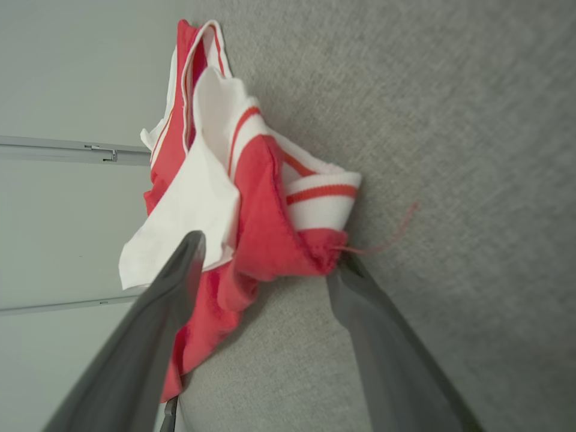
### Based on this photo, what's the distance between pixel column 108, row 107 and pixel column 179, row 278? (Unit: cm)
71.3 centimeters.

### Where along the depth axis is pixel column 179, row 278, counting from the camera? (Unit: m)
0.079 meters.

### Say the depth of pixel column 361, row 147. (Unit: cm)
8.8 centimeters.

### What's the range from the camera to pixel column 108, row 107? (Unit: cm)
62.2 centimeters.

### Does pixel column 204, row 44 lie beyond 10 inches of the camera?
Nope.

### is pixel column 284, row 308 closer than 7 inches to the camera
Yep.

